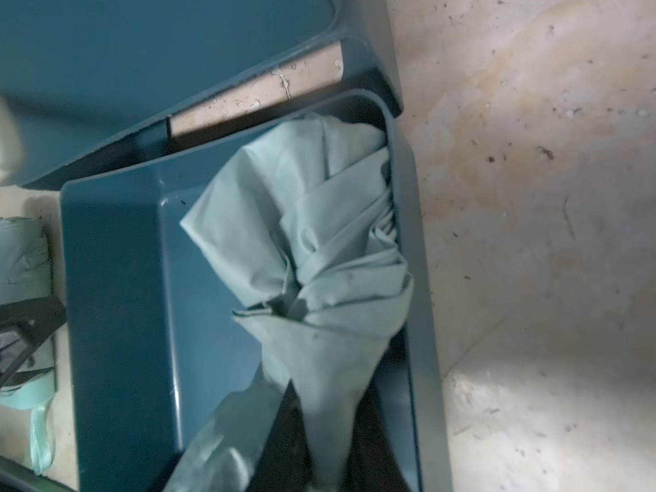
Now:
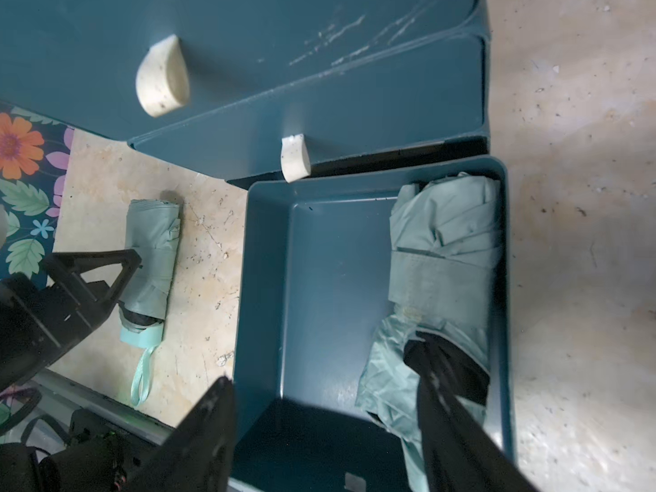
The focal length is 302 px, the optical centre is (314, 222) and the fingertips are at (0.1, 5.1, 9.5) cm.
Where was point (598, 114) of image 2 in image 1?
out of view
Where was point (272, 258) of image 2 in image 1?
[134, 282]
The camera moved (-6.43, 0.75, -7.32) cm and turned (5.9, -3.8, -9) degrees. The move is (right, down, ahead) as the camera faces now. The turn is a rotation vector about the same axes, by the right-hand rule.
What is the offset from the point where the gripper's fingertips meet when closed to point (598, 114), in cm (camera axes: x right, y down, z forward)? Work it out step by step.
In image 1: out of view, so can't triangulate
Depth ≈ 19.0 cm
Right of the camera ≈ 17.9 cm
Down from the camera ≈ -6.3 cm
Offset = (right, down, depth) - fingertips = (17.9, -6.3, 19.0) - (0.1, 5.1, 9.5) = (17.8, -11.4, 9.5) cm
If I closed now, would that point be between the fingertips? no
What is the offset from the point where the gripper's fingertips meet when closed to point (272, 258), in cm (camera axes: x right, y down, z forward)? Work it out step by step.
In image 1: (134, 282)
Lens distortion: small
With the camera's turn undone = (134, 282) rotated by (-5.9, 3.8, 9) degrees = (147, 285)
Disparity in x = 147 - 272 = -125 px
Pixels from centre = 147 - 314 = -167 px
Depth = (focal length * move right - pixels from centre * move ahead) / disparity = (302 * (-6.43) - (-167) * (-7.32)) / (-125) = (-1941.86 - 1222.44) / (-125) = -3164.3 / (-125) = 25.3 cm
Right of the camera = (x - centre x) * depth / focal length = (272 - 314) * 25.3 / 302 = -3.5 cm
Down from the camera = (y - centre y) * depth / focal length = (258 - 222) * 25.3 / 302 = 3.0 cm
Offset = (right, down, depth) - fingertips = (-3.5, 3.0, 25.3) - (0.1, 5.1, 9.5) = (-3.6, -2.1, 15.8) cm
If I closed now, would that point be between the fingertips? no
